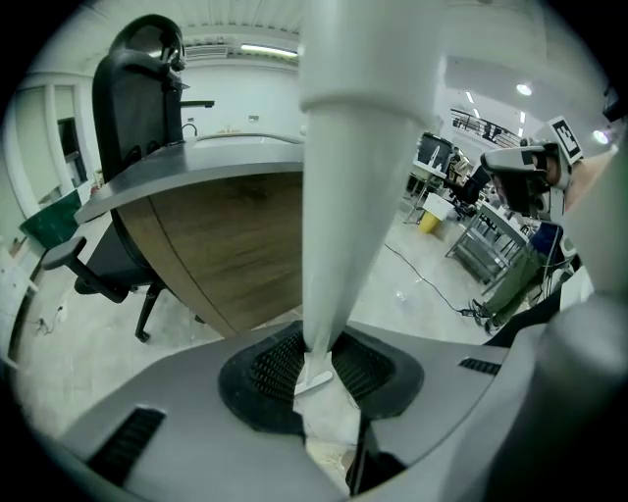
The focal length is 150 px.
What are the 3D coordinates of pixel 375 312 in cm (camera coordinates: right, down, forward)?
(38.9, 40.5, 87.5)

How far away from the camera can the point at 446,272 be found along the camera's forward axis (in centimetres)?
128.0

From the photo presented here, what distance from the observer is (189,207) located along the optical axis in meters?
0.15

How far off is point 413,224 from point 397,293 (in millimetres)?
1400

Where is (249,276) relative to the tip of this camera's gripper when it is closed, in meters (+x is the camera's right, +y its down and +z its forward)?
(-0.148, 0.004, 0.192)

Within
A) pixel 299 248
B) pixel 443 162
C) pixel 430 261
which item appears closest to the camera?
pixel 299 248

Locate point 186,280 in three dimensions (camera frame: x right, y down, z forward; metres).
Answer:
(-0.223, 0.055, 0.209)

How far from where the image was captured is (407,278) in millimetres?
1119

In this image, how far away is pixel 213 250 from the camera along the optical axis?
21.0cm

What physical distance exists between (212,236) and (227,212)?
0.05 m

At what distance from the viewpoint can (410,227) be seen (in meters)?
1.80

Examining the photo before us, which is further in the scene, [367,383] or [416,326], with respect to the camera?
[416,326]

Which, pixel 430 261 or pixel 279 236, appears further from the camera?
pixel 430 261

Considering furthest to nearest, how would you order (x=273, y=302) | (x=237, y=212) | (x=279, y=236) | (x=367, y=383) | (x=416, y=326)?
(x=416, y=326) > (x=273, y=302) > (x=279, y=236) > (x=237, y=212) > (x=367, y=383)

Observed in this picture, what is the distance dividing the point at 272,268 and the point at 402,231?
1796 mm

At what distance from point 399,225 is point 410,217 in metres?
0.43

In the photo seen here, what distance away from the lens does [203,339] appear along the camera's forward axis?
556 millimetres

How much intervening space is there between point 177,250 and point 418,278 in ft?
4.92

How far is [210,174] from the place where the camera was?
0.358 feet

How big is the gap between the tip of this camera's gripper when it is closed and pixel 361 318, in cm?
85.5

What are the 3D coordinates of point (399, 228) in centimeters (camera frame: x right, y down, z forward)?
(106.2, -25.8, 169.9)

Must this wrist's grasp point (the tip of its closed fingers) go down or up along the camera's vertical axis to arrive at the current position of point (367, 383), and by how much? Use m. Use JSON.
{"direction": "down", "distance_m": 0.018}

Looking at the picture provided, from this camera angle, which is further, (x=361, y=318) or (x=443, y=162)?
(x=443, y=162)

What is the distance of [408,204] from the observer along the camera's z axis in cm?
185.2

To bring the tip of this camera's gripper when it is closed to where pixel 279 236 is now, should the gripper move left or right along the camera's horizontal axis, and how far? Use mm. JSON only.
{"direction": "left", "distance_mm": 76}

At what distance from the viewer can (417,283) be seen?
109.9 centimetres

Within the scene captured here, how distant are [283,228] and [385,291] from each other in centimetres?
98.7
